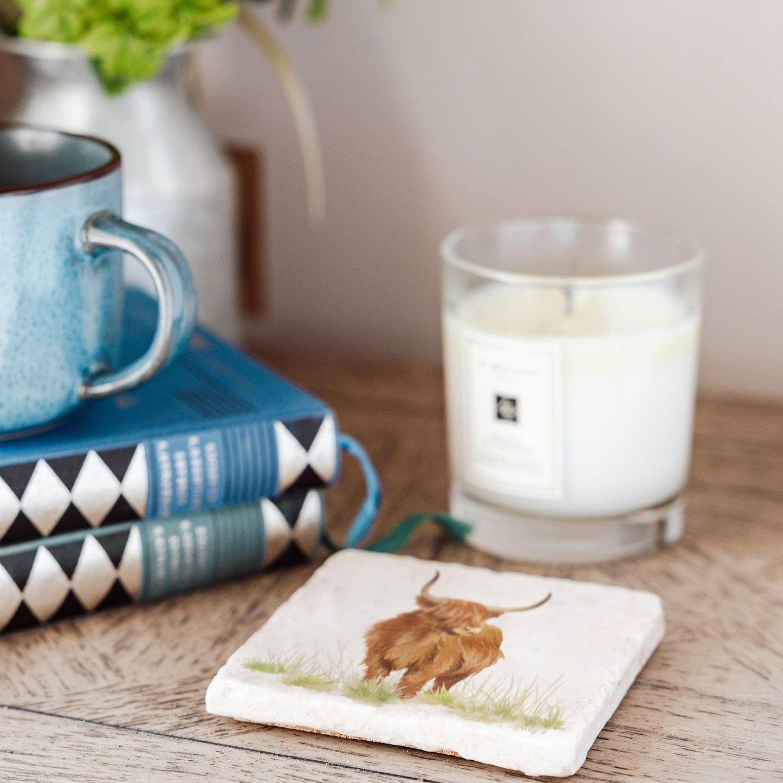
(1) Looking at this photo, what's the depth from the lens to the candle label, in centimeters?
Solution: 52.5cm.
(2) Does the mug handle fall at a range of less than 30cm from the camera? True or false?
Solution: False.
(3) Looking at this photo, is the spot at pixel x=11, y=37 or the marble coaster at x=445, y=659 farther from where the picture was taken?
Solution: The spot at pixel x=11, y=37.
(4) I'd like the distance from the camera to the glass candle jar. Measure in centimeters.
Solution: 51.4cm.
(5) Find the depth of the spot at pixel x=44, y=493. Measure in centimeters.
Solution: 48.2cm.
